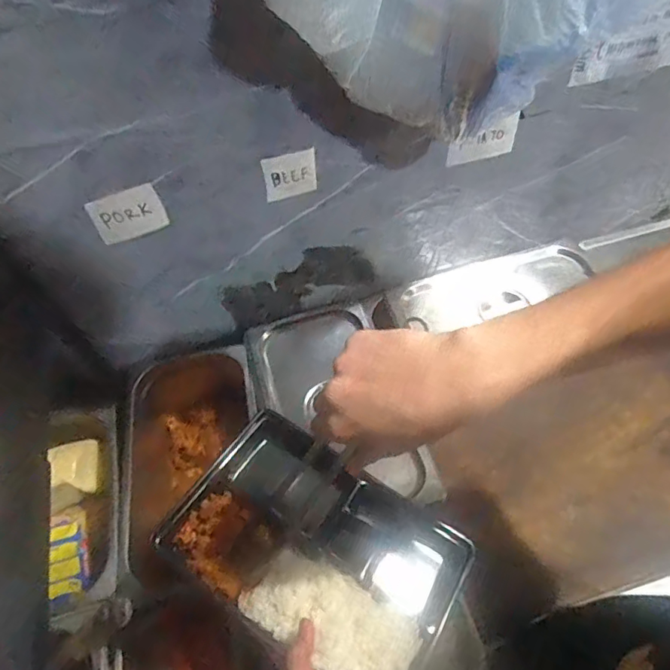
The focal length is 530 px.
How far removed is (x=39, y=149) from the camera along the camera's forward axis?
499mm

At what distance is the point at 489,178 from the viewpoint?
686 mm

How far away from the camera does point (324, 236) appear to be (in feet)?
2.226

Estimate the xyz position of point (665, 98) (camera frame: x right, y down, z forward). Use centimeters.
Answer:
(42.8, -30.6, 68.0)

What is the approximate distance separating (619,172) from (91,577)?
35.57 inches

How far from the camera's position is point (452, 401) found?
33.7 centimetres

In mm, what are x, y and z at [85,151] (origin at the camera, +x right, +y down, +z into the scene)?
(-243, -179, 514)

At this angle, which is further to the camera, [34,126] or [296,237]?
[296,237]

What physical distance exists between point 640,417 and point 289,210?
591 millimetres

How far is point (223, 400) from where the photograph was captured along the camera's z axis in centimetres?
81.6

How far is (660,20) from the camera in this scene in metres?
0.578

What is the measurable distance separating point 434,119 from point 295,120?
147 millimetres

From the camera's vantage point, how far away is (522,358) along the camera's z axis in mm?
341

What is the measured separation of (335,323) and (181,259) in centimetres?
23.7

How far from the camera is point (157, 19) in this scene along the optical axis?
0.443 metres

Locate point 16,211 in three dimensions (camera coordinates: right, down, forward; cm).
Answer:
(-32.0, -12.4, 52.9)

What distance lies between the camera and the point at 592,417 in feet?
2.559

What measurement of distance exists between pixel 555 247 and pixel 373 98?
459mm

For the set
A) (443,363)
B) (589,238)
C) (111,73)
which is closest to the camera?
(443,363)

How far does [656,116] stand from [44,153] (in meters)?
0.742

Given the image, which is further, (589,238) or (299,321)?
(589,238)

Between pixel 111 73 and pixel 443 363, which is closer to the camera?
pixel 443 363

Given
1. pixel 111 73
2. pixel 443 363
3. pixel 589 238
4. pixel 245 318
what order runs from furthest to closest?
pixel 589 238 > pixel 245 318 > pixel 111 73 > pixel 443 363
